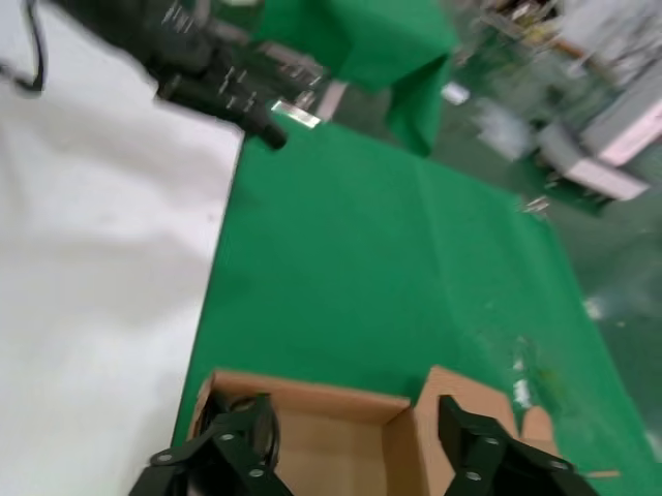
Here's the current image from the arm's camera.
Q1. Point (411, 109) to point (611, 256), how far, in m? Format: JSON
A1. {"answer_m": 1.841}

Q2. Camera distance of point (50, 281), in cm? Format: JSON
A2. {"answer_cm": 33.5}

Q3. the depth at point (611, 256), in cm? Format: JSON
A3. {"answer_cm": 239.6}

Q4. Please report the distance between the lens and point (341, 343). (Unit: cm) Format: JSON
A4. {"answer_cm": 42.4}

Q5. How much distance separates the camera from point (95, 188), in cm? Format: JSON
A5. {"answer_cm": 40.7}

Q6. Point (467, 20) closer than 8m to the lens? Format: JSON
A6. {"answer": true}

